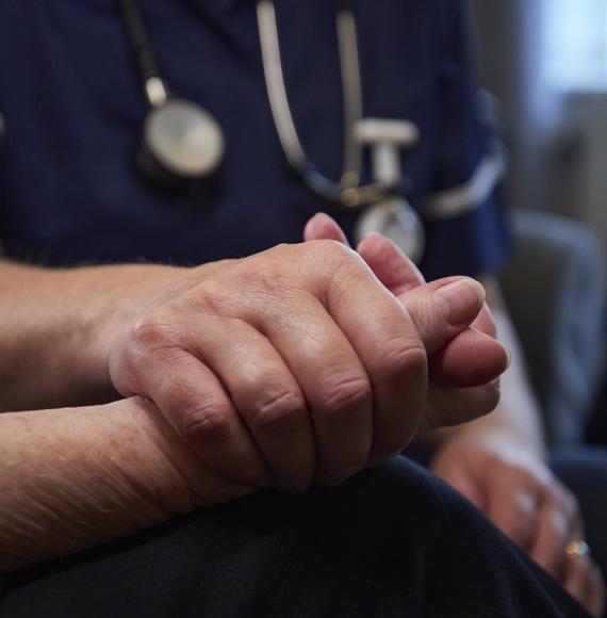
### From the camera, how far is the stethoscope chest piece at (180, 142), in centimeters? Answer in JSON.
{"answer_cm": 65.7}

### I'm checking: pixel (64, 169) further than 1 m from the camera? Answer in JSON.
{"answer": false}

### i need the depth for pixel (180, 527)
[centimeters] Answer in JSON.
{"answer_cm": 42.1}

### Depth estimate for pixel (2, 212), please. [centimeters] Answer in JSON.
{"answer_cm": 66.4}

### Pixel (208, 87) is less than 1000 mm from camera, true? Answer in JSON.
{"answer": true}

